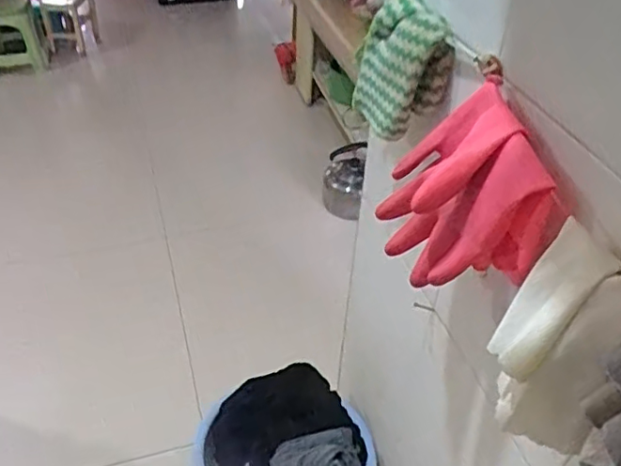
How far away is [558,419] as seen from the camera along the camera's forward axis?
435mm

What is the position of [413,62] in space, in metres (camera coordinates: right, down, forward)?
(0.106, -0.176, 0.618)

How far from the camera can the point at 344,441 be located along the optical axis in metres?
1.027

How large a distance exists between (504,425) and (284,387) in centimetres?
71.1

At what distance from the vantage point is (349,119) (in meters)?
2.035

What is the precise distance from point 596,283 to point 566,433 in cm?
11.8

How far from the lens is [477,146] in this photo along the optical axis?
0.501 meters

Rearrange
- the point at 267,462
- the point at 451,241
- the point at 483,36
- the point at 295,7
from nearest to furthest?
1. the point at 451,241
2. the point at 483,36
3. the point at 267,462
4. the point at 295,7

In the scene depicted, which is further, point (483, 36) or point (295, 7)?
point (295, 7)

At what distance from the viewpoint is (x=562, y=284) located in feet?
1.386

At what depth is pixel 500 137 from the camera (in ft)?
1.625

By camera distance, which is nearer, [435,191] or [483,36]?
[435,191]

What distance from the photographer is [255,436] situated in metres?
1.060

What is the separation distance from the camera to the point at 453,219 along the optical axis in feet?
1.770

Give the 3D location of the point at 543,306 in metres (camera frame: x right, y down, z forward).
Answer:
(0.167, 0.053, 0.431)

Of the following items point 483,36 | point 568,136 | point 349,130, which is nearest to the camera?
point 568,136

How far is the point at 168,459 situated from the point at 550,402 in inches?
46.08

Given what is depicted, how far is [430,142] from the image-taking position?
0.572 metres

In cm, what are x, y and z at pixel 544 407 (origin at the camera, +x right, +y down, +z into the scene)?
(16.9, 12.6, 43.4)

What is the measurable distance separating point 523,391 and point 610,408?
0.056 metres

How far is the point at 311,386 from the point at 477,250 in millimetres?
670

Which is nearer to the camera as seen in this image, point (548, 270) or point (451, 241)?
point (548, 270)

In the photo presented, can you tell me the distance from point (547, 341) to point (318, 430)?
0.709 m
